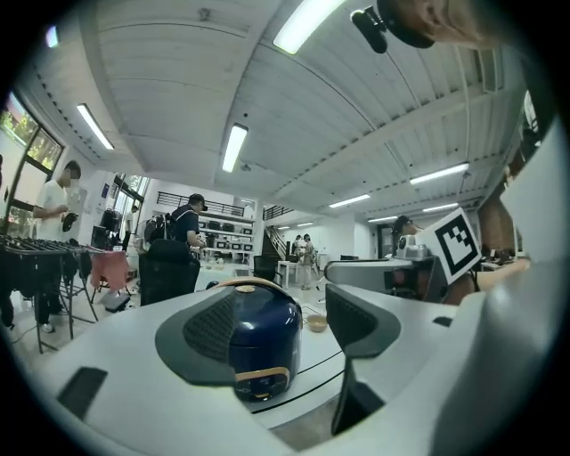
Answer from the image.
The z-distance from the camera to the point at [265, 158] is 8.0 ft.
The distance separating the point at [195, 278] and the point at [246, 185] is roughly 10.3 ft.
The point at [361, 116] lies at roughly 4.4 ft from the camera.
Looking through the camera, the point at [288, 156] is about 7.8 ft away.
From the lens, the point at [246, 185] is about 12.0 ft away.
